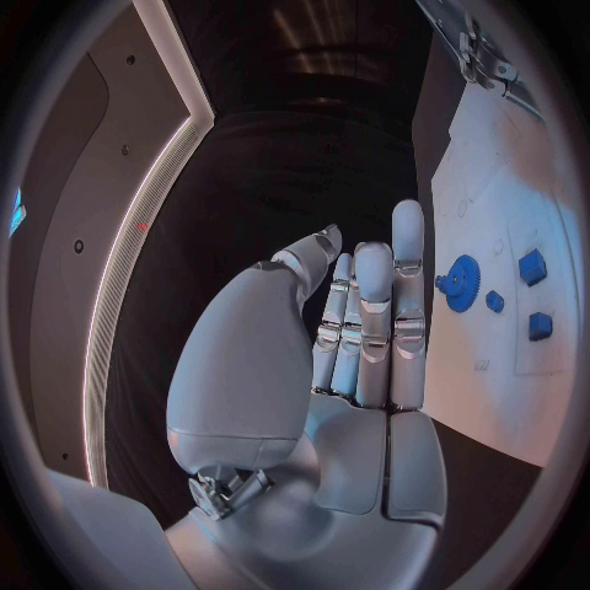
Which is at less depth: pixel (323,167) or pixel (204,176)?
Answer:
pixel (323,167)
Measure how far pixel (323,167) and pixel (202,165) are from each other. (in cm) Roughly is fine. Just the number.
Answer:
100
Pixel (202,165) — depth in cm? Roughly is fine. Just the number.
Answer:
105
